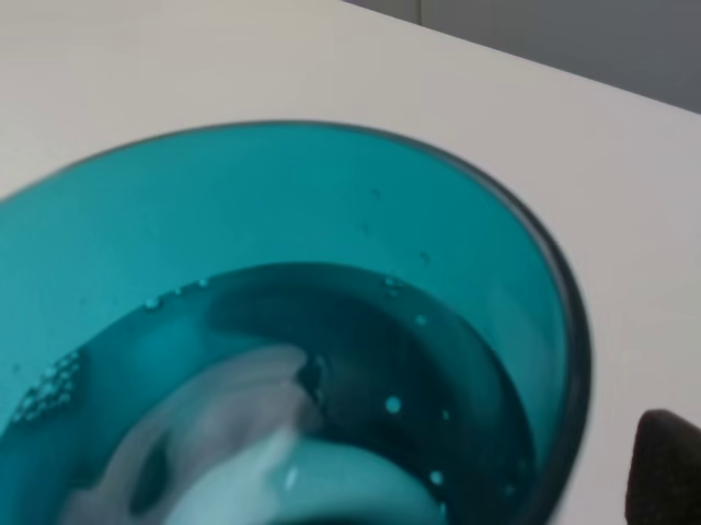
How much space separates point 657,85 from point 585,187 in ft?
0.628

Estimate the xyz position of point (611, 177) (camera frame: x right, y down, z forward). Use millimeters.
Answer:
(81, -27, 211)

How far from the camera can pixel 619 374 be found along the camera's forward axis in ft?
0.531

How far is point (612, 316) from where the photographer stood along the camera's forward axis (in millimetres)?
173

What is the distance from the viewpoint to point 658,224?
0.635ft

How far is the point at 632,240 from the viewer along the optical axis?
19.1cm

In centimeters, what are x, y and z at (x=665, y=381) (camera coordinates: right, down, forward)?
(7.3, 2.8, 15.8)

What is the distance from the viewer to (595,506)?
144 mm

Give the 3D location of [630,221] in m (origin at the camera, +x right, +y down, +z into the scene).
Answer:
(0.081, -0.013, 0.196)

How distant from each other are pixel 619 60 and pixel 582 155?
0.182 metres

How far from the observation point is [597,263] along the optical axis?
0.612 ft

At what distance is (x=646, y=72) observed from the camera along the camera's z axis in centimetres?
36.2

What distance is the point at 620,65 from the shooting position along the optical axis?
1.219 ft

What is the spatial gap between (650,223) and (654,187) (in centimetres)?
1.7

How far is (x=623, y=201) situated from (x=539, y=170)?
0.029m

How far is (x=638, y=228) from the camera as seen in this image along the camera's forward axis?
0.194 metres
